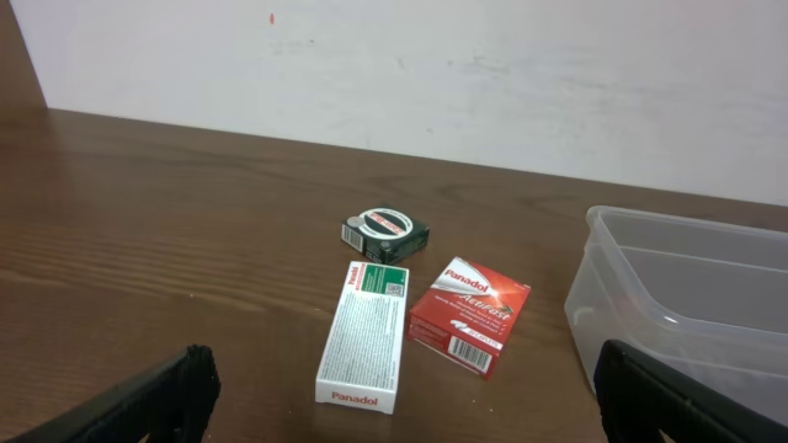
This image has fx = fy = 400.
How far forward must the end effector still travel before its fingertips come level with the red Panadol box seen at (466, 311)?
17.0 centimetres
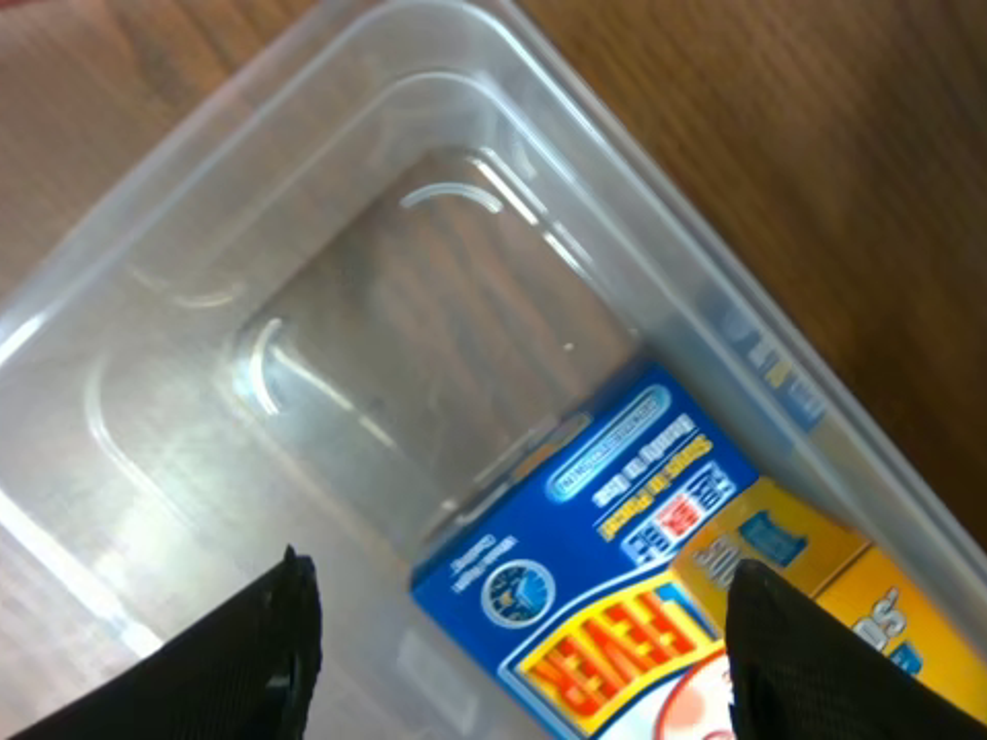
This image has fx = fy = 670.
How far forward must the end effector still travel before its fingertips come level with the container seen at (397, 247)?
14.0 centimetres
